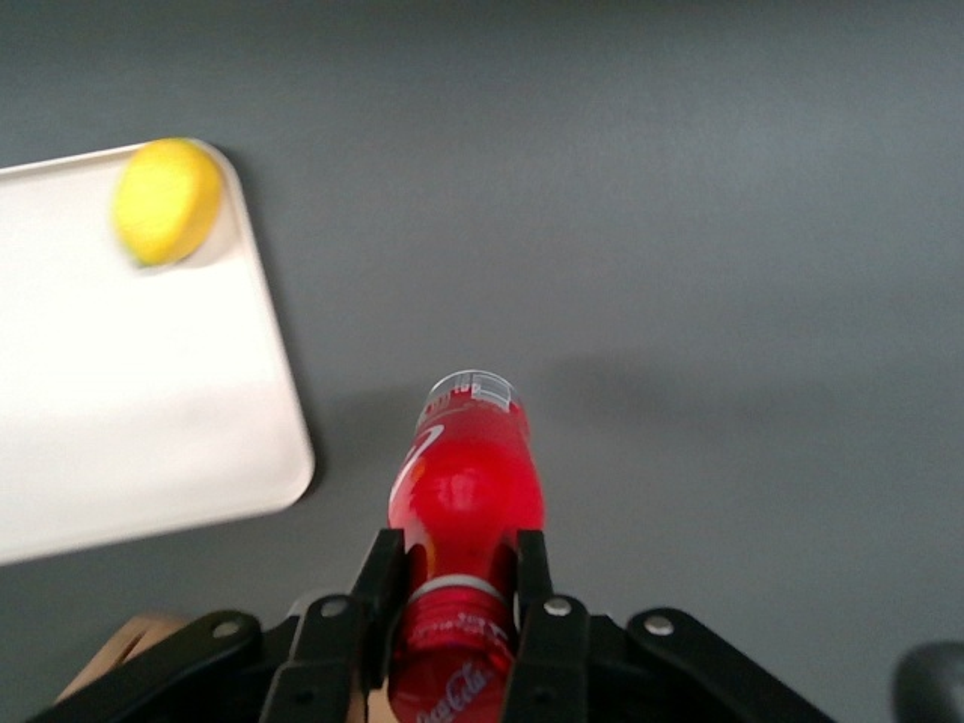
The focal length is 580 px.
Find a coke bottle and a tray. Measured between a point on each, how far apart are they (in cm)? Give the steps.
Coke bottle: pixel (467, 490), depth ≈ 16.8 cm
Tray: pixel (152, 420), depth ≈ 42.3 cm
Difference across the image ≈ 24.1 cm
Depth difference = 42.3 - 16.8 = 25.5 cm
Distance = √(difference across the image² + depth difference²) = √(24.1² + 25.5²) = 35.1 cm
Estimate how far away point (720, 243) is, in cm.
42.4
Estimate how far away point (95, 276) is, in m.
0.400
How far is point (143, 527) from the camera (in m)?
0.441
